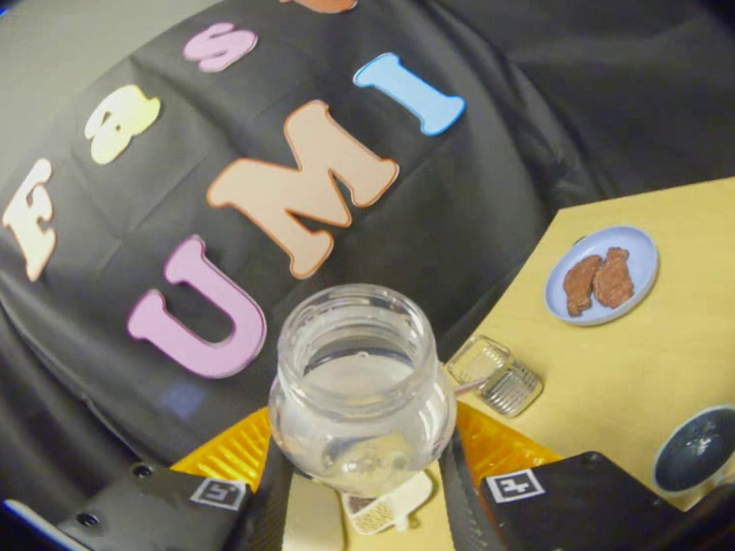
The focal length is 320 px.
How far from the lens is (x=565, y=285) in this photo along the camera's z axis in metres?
0.458

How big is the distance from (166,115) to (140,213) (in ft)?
1.017

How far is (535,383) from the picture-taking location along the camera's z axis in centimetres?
35.0

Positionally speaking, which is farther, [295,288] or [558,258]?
[295,288]

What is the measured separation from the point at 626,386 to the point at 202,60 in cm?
120.1

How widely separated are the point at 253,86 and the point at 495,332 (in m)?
0.863

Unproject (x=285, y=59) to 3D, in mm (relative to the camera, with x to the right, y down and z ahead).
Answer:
(-226, -680, 681)

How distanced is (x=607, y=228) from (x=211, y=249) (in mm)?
777

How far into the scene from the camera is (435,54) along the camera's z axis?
2.424ft

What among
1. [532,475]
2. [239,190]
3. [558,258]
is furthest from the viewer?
[239,190]

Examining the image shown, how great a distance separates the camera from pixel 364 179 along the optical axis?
0.704 m

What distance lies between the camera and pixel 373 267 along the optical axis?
69.9 cm

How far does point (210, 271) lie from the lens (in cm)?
64.3

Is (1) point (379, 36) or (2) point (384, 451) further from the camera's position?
(1) point (379, 36)

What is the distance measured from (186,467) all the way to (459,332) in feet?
2.315

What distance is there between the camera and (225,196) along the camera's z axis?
648 millimetres

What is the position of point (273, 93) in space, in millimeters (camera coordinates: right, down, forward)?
(-238, -527, 674)

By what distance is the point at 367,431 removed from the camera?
3.53 inches

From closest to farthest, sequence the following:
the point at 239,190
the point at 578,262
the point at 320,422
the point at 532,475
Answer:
the point at 532,475
the point at 320,422
the point at 578,262
the point at 239,190

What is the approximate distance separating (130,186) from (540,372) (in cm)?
93.9

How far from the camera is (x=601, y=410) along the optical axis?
25.7 centimetres

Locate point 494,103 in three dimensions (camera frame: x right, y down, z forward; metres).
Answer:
(0.358, -0.556, 0.744)

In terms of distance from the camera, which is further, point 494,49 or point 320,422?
point 494,49
